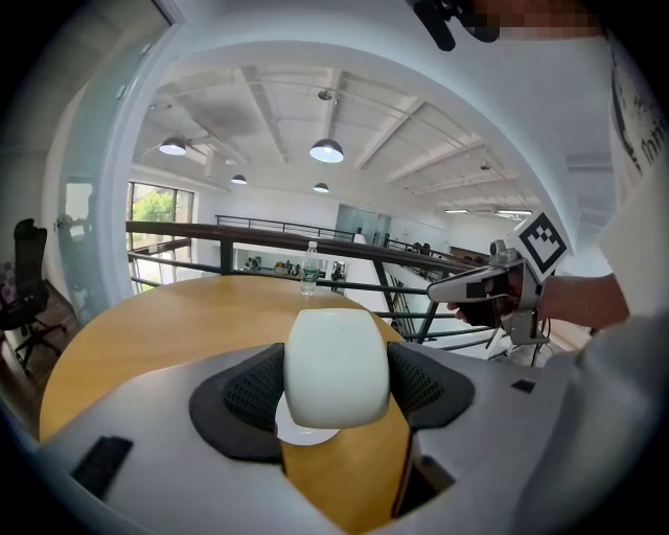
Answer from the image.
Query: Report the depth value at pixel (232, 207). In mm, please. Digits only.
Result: 5655
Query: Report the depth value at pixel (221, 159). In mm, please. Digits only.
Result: 3090
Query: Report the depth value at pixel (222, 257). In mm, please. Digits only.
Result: 749
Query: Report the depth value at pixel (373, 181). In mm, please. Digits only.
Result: 5931
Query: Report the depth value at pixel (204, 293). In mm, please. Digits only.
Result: 514
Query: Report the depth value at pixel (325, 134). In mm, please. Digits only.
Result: 3444
